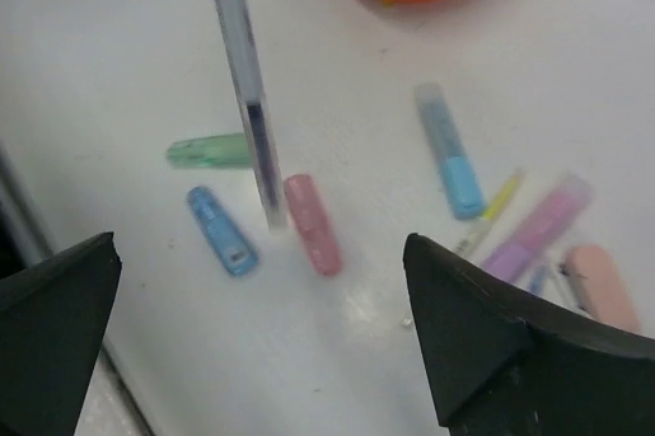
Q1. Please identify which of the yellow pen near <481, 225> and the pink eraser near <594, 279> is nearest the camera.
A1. pink eraser

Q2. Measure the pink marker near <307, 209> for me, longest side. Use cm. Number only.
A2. 8.5

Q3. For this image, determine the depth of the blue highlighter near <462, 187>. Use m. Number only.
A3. 0.378

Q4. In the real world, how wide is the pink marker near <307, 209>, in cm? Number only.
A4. 2.6

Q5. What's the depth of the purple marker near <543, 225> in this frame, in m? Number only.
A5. 0.362

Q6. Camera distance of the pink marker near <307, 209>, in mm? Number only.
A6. 397

